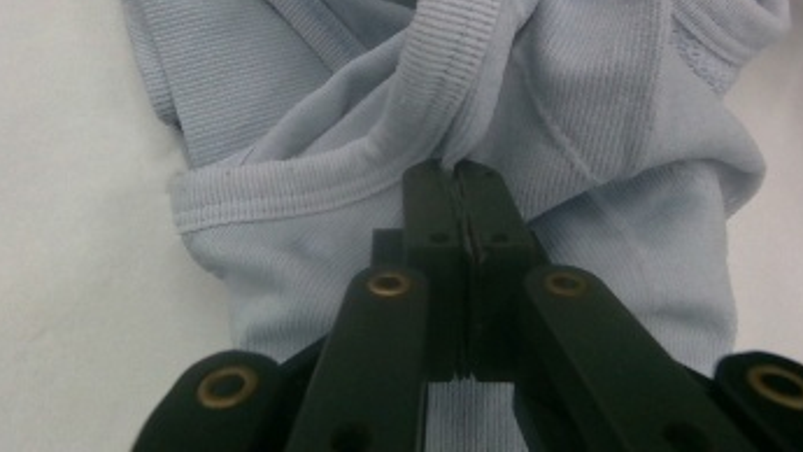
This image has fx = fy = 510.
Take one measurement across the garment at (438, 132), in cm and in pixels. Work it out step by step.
Actual size ≈ 13.4 cm
Edges: (182, 132), (743, 132)
Size in pixels = 743 - 182 = 561 px
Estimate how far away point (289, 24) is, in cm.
15.1
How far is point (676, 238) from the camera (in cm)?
10.6
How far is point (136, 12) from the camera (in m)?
0.139
